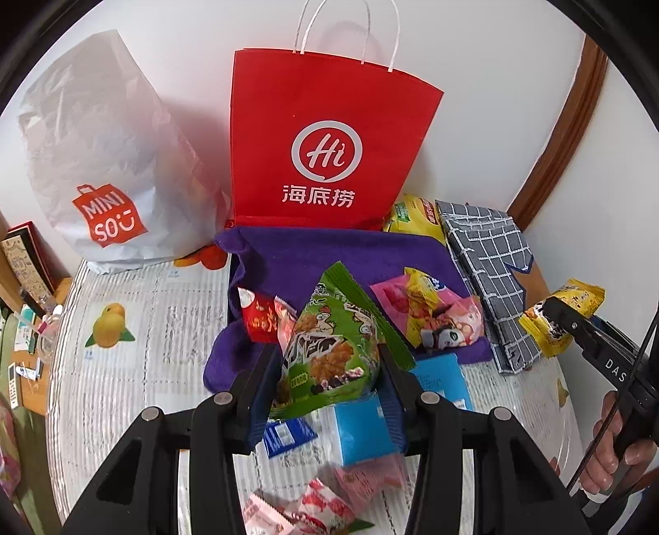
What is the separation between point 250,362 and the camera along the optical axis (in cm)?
24.3

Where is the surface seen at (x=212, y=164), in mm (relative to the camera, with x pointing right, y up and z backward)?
(-181, 195, -344)

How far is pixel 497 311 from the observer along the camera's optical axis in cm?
32.0

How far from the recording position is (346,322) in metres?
0.106

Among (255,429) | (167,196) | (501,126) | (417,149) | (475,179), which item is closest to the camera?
(255,429)

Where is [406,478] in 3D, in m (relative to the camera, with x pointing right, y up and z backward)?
(0.090, -0.214, -0.212)

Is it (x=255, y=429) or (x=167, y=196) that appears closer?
(x=255, y=429)

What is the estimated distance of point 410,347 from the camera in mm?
307

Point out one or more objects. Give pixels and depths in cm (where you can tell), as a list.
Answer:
- pink snack bag [465, 319]: 26.1 cm
- light blue box [363, 436]: 18.7 cm
- white shopping bag [103, 165]
- green snack bag [330, 350]: 9.5 cm
- purple cloth [297, 255]: 36.0 cm
- checked grey cloth bag [486, 264]

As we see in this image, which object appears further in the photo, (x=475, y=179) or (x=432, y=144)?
(x=475, y=179)

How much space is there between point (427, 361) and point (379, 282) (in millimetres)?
152

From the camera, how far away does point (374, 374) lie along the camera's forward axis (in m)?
0.095

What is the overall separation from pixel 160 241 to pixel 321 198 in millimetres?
219

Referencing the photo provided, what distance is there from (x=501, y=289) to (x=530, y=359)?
5.64 inches

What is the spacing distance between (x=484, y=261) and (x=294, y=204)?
0.365m

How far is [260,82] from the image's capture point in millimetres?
183

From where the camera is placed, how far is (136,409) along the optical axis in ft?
0.642

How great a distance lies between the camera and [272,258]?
1.145 ft
